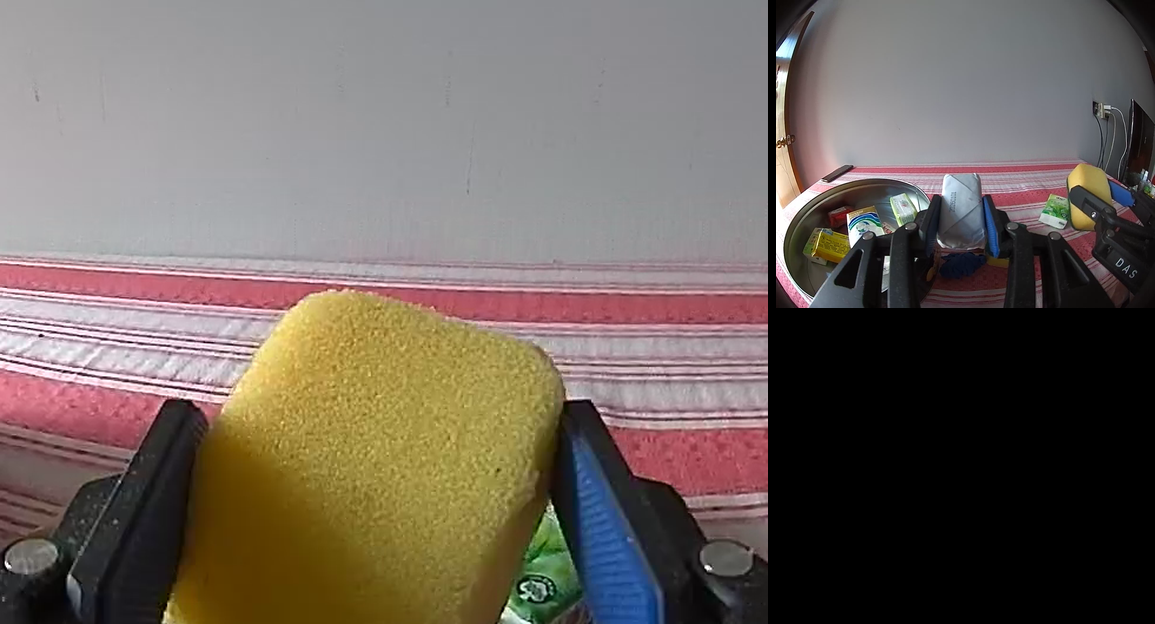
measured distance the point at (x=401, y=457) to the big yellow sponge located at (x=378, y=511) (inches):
0.3
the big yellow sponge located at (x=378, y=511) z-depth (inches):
4.0
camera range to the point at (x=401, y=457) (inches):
4.2
